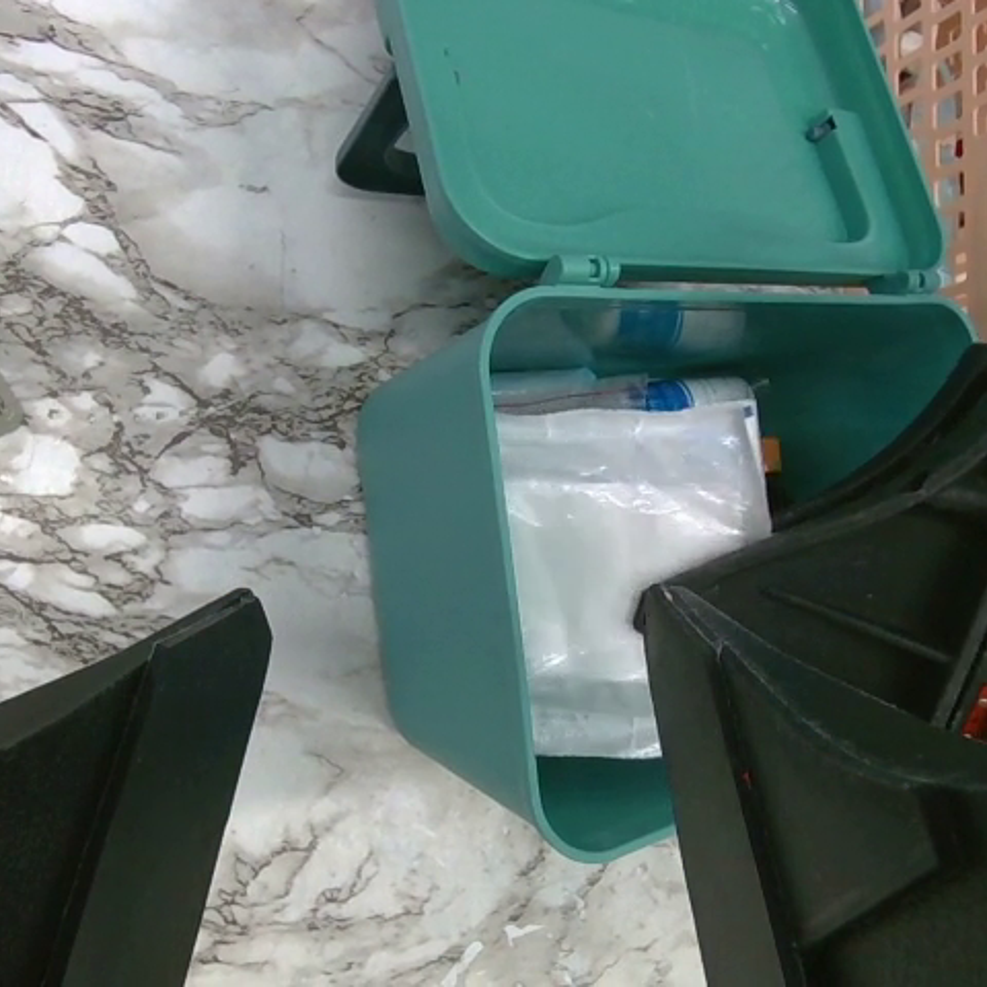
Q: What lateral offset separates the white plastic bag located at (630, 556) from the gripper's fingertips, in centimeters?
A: right 5.0 centimeters
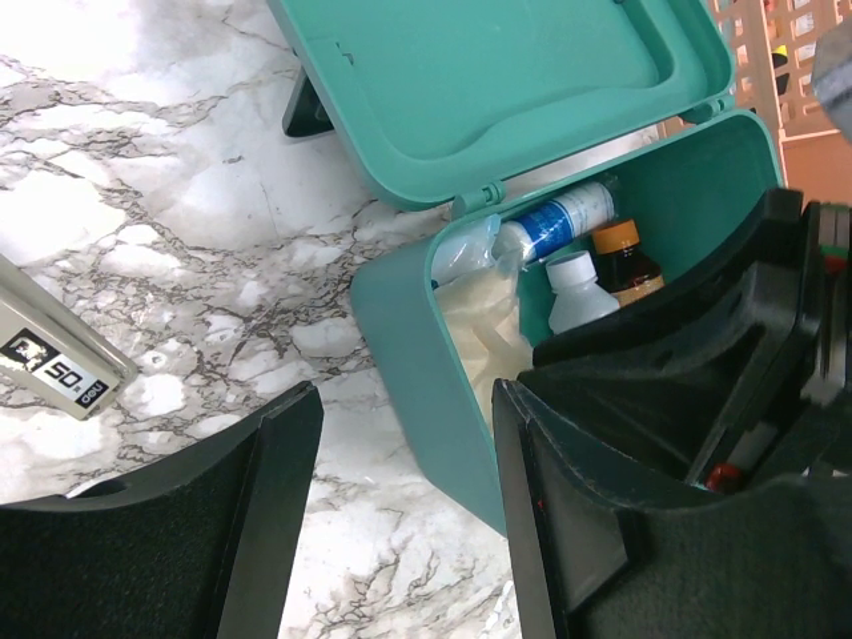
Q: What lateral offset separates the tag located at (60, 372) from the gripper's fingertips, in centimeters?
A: left 14.7 centimeters
